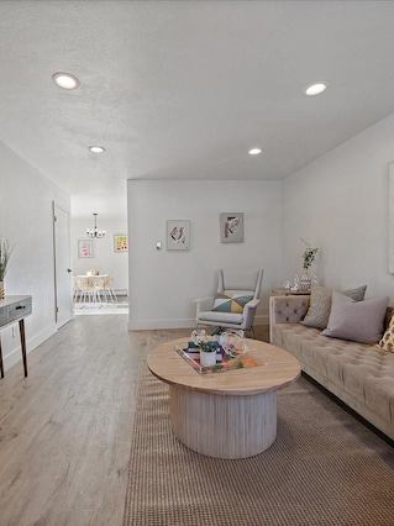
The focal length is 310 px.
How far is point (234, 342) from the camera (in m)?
2.346
